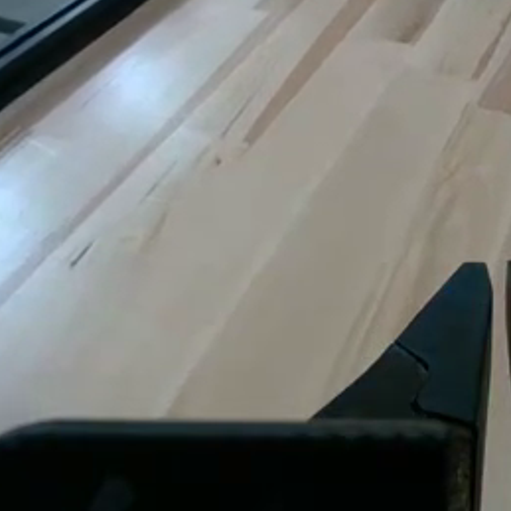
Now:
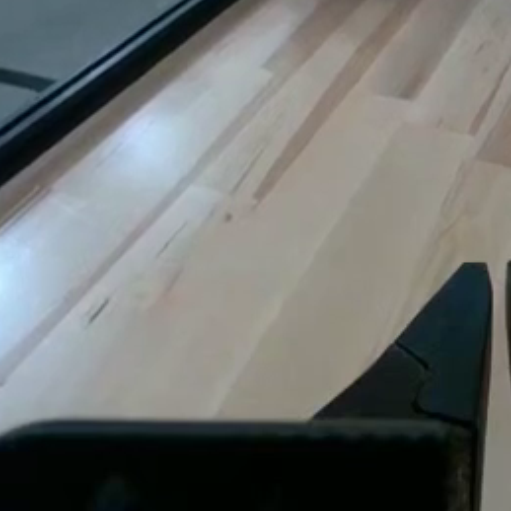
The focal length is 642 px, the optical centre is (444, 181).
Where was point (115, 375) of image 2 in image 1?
[96, 322]
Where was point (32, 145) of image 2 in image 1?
[12, 83]
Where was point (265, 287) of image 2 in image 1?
[255, 233]
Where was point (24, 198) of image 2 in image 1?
[3, 138]
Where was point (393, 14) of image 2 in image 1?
out of view
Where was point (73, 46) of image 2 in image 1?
out of view
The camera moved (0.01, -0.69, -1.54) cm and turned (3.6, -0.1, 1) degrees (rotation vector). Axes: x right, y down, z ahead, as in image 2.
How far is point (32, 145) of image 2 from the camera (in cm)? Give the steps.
In image 1: (12, 83)
Lens distortion: too large to triangulate
Depth by eye ~ 36.1 cm
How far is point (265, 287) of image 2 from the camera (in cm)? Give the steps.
In image 1: (255, 233)
Lens distortion: small
With the camera's turn undone = (255, 233) rotated by (-3.6, 0.1, -1) degrees = (256, 277)
Disparity in y = 277 - 287 = -10 px
Pixels from centre = 277 - 181 = 96 px
Depth = (focal length * move down - pixels from centre * move ahead) / disparity = (642 * (-0.69) - 96 * (-1.54)) / (-10) = (-442.98 - (-147.84)) / (-10) = -295.14 / (-10) = 29.5 cm
